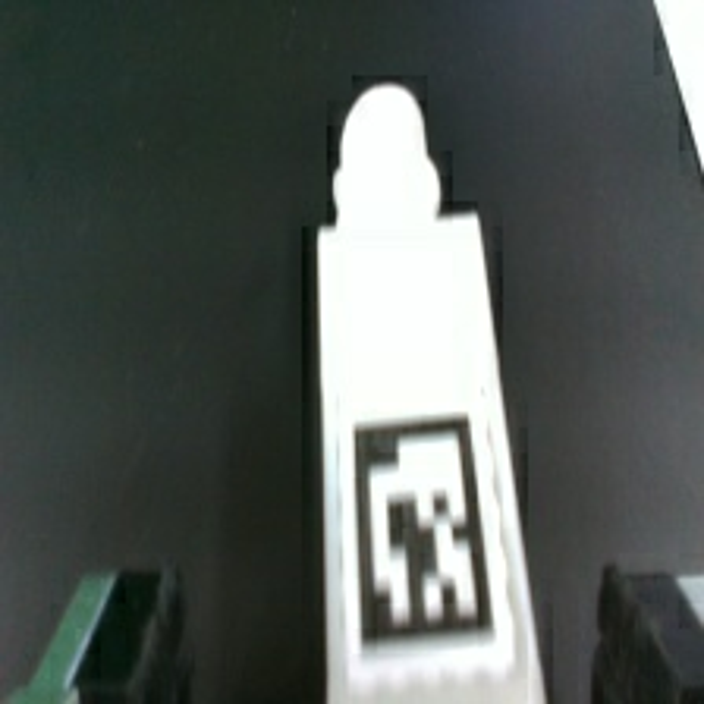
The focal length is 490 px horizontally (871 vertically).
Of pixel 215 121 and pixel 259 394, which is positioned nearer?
pixel 259 394

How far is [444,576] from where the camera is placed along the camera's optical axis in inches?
3.00

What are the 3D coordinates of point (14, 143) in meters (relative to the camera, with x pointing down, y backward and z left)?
(-0.033, -0.143, 0.099)

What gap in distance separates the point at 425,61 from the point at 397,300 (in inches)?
2.96

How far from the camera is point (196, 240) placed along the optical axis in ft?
0.435

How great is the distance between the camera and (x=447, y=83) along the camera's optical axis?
14.8 centimetres

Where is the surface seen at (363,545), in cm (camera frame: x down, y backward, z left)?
(1.8, -7.8, -0.1)

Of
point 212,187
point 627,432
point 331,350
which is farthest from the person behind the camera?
point 212,187

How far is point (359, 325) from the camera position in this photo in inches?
3.56

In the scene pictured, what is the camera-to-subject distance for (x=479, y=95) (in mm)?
147

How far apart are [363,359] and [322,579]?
0.033 m

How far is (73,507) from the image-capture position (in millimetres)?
112

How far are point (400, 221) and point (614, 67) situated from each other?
0.093 metres

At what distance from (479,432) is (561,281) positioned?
58mm

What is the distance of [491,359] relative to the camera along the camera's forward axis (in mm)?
87

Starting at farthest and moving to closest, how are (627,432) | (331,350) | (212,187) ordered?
1. (212,187)
2. (627,432)
3. (331,350)

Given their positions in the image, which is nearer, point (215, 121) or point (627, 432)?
point (627, 432)

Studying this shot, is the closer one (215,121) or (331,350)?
(331,350)

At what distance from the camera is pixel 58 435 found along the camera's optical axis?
11.7 cm

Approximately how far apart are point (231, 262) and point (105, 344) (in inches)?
1.28

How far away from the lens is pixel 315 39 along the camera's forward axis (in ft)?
0.506

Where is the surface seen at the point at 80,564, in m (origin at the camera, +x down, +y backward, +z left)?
(0.027, -0.108, 0.060)

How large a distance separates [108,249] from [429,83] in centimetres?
9.4
